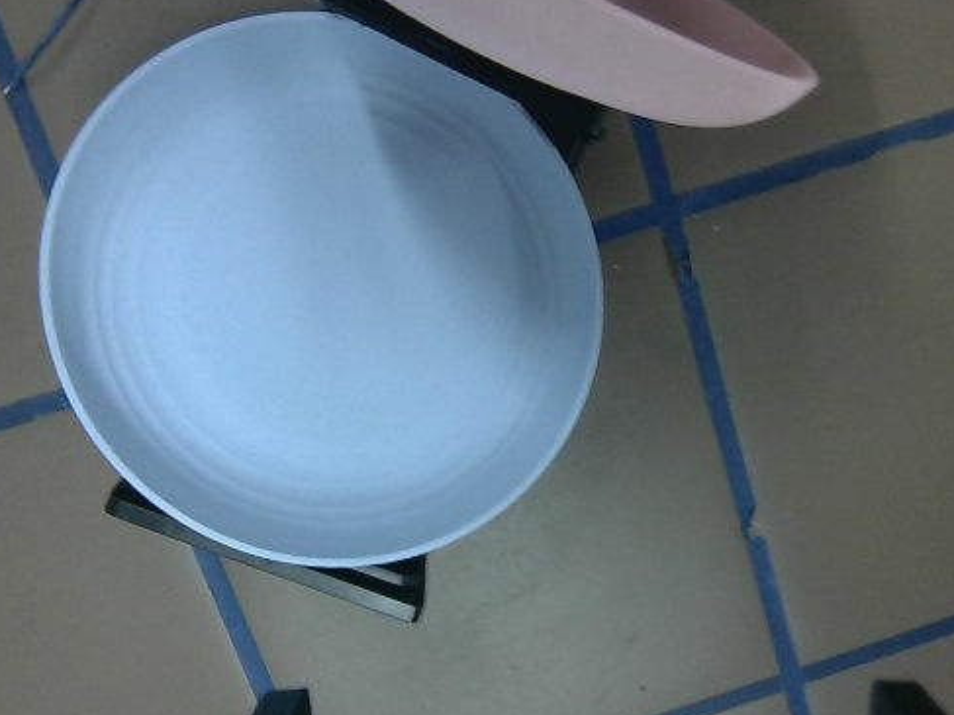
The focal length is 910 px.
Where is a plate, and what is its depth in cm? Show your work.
Pixel: (322, 283)
Edges: (61, 168), (572, 424)
Apparent size = sqrt((572 - 61)^2 + (424 - 168)^2) = 572 px
True size: about 20.2 cm
Depth = focal length * true size / apparent size = 910 * 20.2 / 572 = 32.1 cm
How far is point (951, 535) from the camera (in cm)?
39.5
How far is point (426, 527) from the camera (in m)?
0.338
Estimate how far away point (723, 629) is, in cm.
39.3
